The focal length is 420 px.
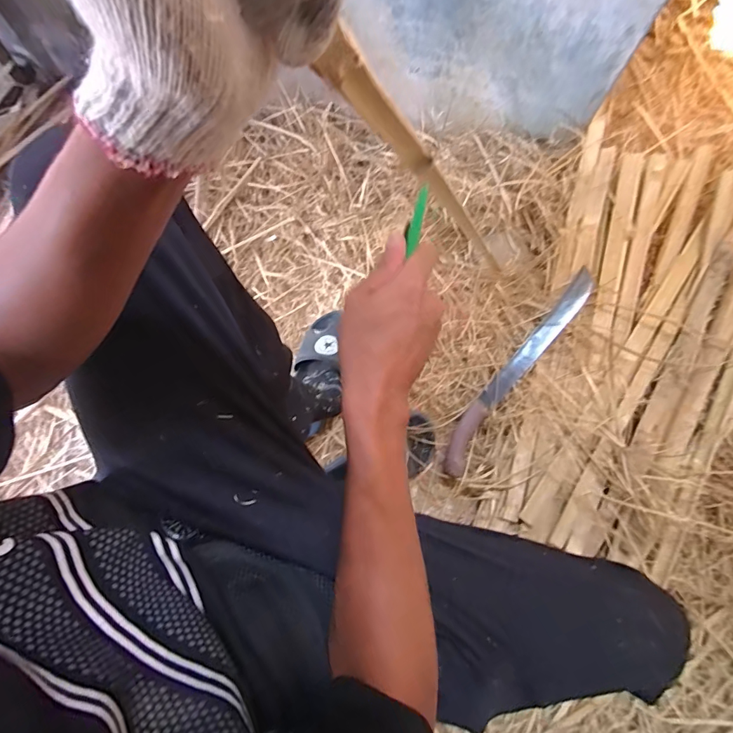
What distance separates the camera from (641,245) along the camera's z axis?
28.61 inches

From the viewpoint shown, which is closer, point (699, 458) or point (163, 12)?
point (163, 12)

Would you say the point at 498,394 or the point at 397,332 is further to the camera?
the point at 498,394

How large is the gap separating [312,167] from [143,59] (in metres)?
0.871

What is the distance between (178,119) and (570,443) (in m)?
0.695

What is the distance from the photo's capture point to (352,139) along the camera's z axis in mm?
929

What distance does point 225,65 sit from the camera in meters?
0.136

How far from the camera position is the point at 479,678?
374mm

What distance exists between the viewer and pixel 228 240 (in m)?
0.904

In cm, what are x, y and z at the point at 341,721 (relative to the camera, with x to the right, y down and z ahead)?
(-1.4, 19.8, 23.7)

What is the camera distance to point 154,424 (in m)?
0.348

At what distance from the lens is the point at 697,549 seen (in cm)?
66.2

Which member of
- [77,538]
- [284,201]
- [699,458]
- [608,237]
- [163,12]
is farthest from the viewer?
[284,201]

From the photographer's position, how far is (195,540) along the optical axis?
388 mm

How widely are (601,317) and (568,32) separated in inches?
17.80

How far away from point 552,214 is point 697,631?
72.0 cm

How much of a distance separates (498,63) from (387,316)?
0.701 m

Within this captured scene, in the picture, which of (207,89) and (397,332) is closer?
(207,89)

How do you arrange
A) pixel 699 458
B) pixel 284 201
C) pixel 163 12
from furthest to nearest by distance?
pixel 284 201 → pixel 699 458 → pixel 163 12

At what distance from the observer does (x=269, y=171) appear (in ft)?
3.046

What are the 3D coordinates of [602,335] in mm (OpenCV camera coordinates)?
(392, -51, 706)

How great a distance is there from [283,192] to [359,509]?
79.5 cm

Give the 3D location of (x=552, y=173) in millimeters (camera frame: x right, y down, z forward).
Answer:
(350, -365, 800)
